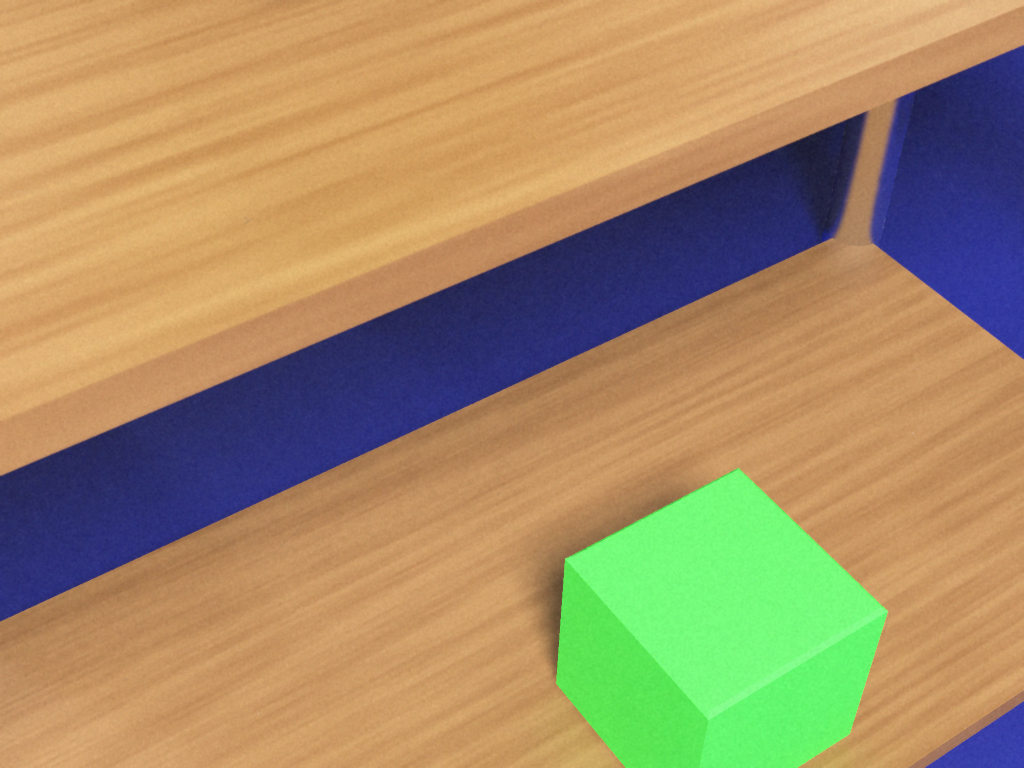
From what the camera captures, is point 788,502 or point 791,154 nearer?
point 788,502

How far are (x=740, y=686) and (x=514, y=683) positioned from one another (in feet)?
0.24

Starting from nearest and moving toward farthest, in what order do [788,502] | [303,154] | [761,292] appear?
1. [303,154]
2. [788,502]
3. [761,292]

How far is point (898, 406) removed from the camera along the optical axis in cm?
44.1

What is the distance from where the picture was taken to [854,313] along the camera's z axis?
468 mm

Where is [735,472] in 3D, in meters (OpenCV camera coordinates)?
(0.051, 0.020, 0.355)

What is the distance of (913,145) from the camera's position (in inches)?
21.31

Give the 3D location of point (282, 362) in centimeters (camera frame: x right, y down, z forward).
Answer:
(-6.7, -0.6, 45.7)

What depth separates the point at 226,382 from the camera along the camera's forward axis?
451 mm

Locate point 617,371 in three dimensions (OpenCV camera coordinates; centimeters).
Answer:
(3.0, -0.4, 44.8)

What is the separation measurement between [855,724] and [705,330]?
0.14 m

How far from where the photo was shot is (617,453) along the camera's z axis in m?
0.42

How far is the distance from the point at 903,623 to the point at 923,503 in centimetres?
4.1

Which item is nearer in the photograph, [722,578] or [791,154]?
[722,578]

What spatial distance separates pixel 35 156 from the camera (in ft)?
0.55

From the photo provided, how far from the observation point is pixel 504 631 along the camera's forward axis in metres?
0.38

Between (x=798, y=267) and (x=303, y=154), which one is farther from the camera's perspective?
(x=798, y=267)

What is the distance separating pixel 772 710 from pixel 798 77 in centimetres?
17.8

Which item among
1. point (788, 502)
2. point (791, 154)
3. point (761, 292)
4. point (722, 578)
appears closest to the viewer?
point (722, 578)

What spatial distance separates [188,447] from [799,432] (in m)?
0.17

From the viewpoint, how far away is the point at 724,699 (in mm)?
312

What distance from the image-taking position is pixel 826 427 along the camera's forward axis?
0.43 metres
